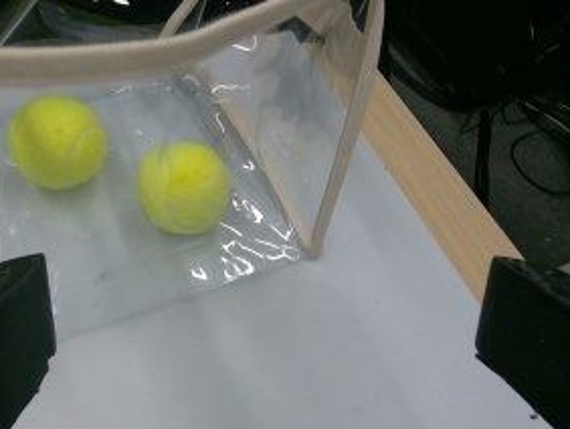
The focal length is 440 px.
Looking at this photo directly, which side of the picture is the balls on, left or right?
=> left
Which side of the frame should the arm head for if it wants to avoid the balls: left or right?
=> right
